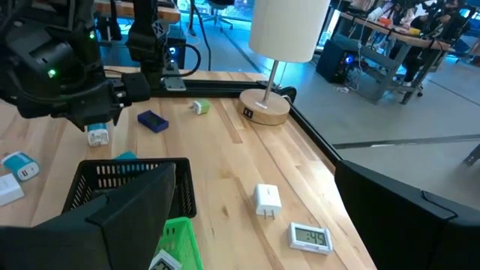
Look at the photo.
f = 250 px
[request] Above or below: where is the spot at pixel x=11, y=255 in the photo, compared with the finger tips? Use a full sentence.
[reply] In the photo, the spot at pixel x=11, y=255 is below the finger tips.
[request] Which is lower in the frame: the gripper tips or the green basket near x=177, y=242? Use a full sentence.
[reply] In the frame, the green basket near x=177, y=242 appears lower than the gripper tips.
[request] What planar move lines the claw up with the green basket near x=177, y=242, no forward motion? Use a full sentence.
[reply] Lining the jaws up with the green basket requires a translation of 90 mm to the left and 186 mm down.
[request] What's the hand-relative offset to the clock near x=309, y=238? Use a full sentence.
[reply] Getting the fingertips onto the clock near x=309, y=238 requires moving 94 mm to the right, 219 mm down and 190 mm forward.
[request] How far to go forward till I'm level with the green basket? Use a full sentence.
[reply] For the fingertips to be even with the green basket, the arm must advance 149 mm.
